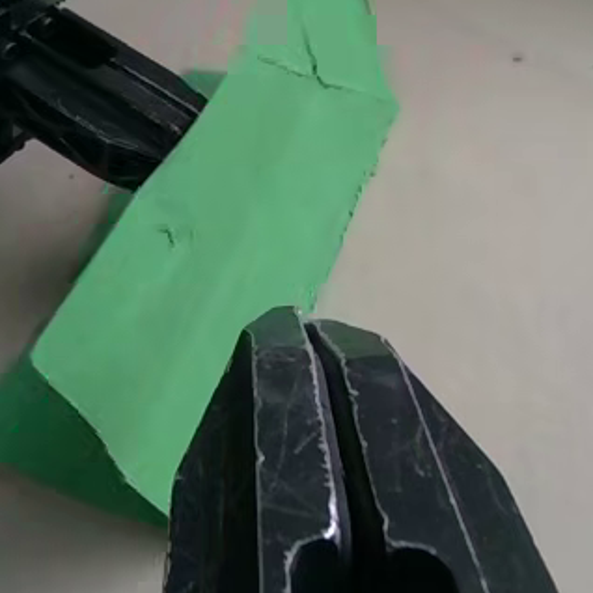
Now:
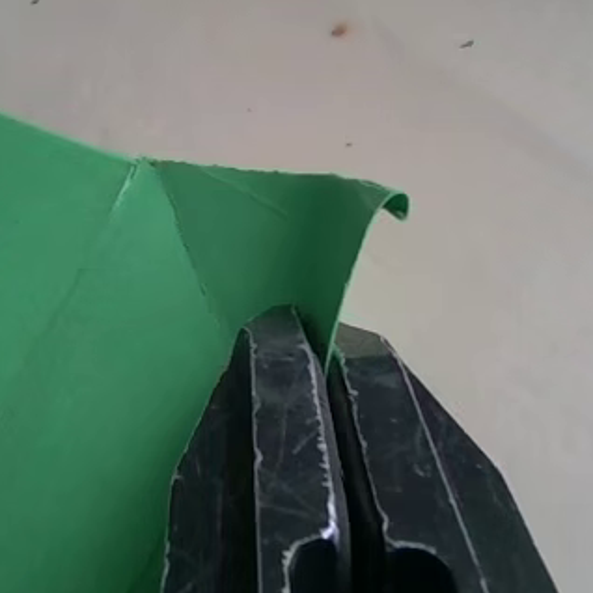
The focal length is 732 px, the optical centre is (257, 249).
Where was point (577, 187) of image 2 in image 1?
out of view
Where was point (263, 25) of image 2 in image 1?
[465, 50]
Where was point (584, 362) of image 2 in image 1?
out of view
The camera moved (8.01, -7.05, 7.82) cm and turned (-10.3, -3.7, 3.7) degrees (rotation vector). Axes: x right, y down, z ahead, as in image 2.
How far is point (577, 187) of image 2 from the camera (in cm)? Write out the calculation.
Same point in image 1: out of view, so can't triangulate
Depth ~ 11.6 cm
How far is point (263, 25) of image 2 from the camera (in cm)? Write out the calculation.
Same point in image 1: (465, 50)
Lens distortion: small
Corrected for the turn = (465, 50) rotated by (10.3, 3.7, -3.7) degrees = (515, -123)
Parallax in x = 515 - 263 = 252 px
Pixels from centre = 515 - 257 = 258 px
Depth = (focal length * move right - pixels from centre * move ahead) / parallax = (732 * 8.01 - 258 * 7.82) / 252 = (5863.32 - 2017.56) / 252 = 3845.76 / 252 = 15.3 cm
